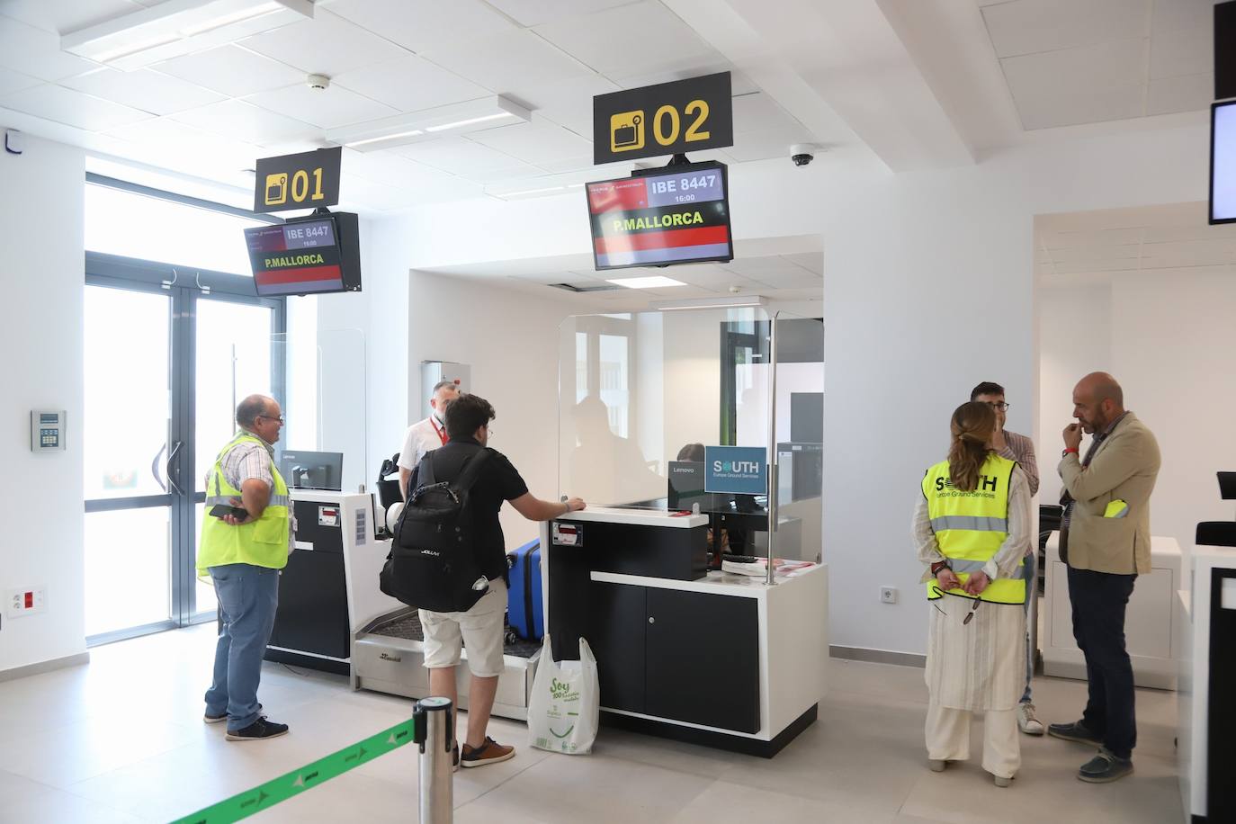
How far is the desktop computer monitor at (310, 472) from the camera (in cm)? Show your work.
Edges: (278, 467), (342, 471)
True span ≈ 39.1 cm
Span in the image = sqrt((342 - 278)^2 + (471 - 467)^2) = 64 px
Focal length ≈ 900 px
Distance = focal length * true span / span in the image = 900 * 39.1 / 64 = 549.8 cm
